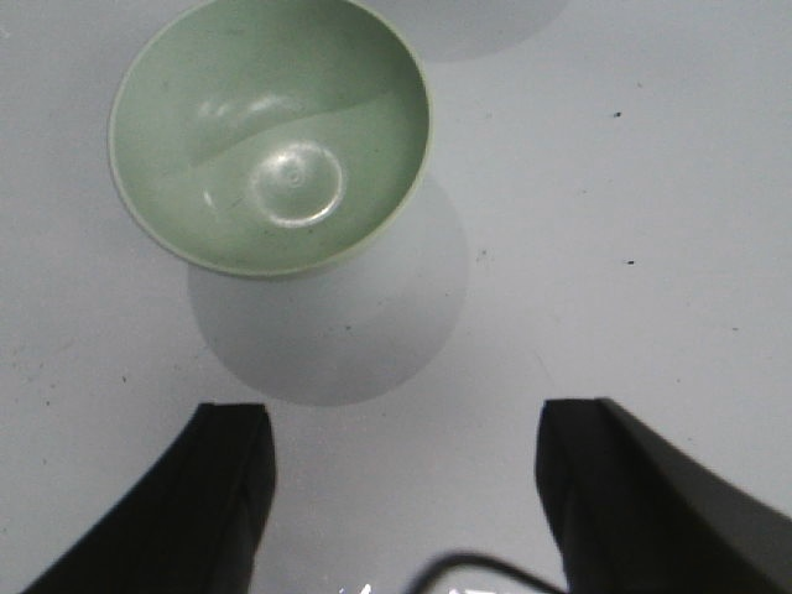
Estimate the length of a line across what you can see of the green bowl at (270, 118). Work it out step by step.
Real span ~ 13.6 cm
Edges: (109, 137), (428, 137)
Span in the image = 428 - 109 = 319 px
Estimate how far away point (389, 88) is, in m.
0.29
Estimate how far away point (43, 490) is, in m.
0.27
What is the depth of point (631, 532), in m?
0.08
